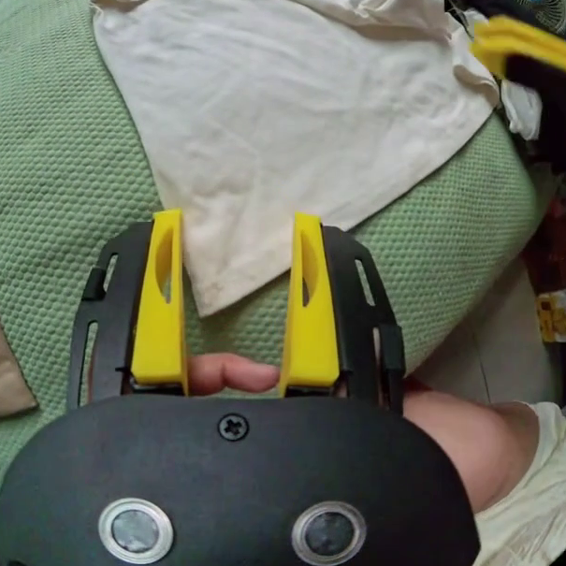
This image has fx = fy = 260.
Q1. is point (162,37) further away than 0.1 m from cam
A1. Yes

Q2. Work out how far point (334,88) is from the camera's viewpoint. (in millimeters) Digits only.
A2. 230

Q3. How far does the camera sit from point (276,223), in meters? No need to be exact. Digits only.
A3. 0.22

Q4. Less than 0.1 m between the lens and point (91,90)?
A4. No

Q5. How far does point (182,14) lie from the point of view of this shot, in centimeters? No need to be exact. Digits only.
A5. 18

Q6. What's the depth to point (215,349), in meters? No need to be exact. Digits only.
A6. 0.21

